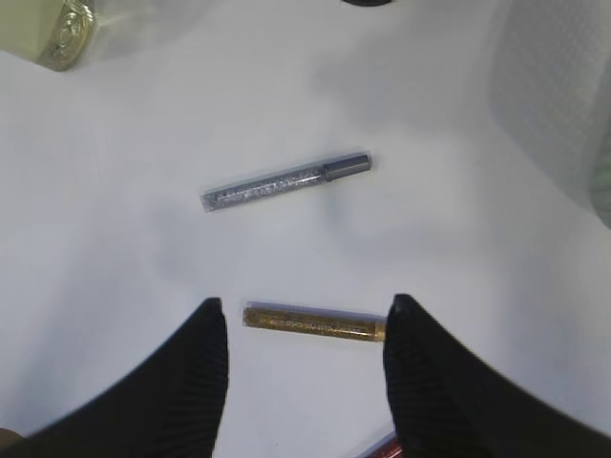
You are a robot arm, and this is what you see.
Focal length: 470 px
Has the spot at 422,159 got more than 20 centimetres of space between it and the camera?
Yes.
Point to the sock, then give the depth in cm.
I don't see the sock anywhere in the frame.
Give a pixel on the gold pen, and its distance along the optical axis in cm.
313,322, 34 centimetres
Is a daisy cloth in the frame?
No.
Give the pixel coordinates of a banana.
The camera can't see the banana from here.
